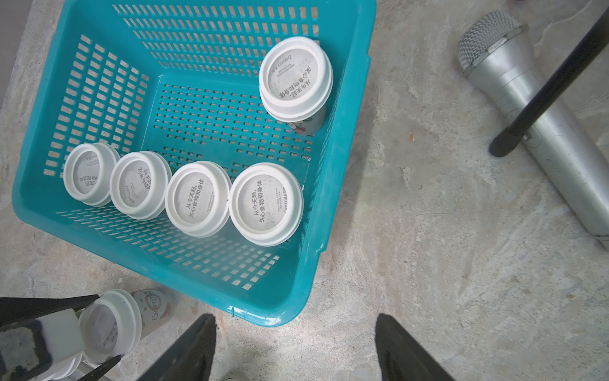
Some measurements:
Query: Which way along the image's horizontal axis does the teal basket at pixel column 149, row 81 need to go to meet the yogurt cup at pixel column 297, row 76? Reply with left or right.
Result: right
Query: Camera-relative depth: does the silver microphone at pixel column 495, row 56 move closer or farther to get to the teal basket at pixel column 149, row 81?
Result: farther
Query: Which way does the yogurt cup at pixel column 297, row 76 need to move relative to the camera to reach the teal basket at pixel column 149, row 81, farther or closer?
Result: farther
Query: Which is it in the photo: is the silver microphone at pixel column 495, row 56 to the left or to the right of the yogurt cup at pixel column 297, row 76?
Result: right
